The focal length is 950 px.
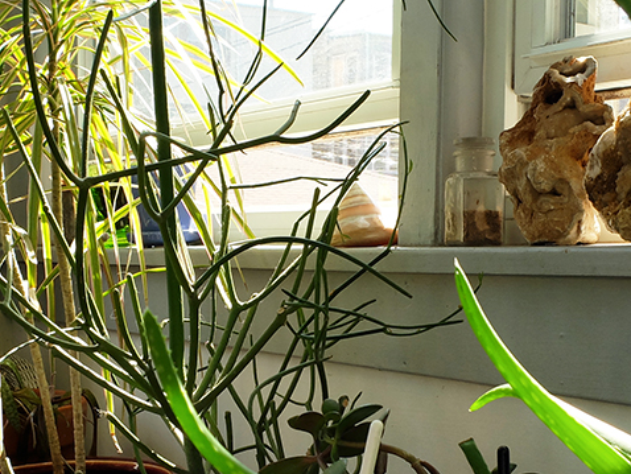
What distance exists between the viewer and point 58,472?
999 mm

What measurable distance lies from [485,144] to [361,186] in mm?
202

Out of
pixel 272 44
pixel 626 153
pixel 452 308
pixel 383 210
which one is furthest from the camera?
pixel 272 44

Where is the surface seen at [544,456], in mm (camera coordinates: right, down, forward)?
(176, 168, 709)

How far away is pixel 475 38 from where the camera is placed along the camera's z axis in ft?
2.99

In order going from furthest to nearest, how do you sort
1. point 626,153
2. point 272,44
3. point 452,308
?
point 272,44 → point 452,308 → point 626,153

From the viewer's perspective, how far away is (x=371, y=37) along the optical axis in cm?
115

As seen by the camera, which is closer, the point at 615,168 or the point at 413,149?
the point at 615,168

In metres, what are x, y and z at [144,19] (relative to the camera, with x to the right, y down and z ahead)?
(-0.25, -0.32, 1.45)

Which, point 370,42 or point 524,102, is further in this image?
point 370,42

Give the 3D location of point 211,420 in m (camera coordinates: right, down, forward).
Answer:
(-0.08, 0.14, 0.71)

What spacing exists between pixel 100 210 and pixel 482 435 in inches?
29.6

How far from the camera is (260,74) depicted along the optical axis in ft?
4.45

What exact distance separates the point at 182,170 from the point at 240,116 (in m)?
0.25

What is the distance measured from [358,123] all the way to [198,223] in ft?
1.12

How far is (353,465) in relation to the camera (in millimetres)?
698

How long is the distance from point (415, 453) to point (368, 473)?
11.9 inches

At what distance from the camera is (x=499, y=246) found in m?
0.85

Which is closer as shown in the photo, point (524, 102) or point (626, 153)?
point (626, 153)

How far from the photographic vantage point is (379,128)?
3.58 feet

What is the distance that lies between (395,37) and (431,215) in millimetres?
232

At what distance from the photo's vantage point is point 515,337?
0.73m

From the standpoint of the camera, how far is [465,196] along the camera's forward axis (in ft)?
2.79
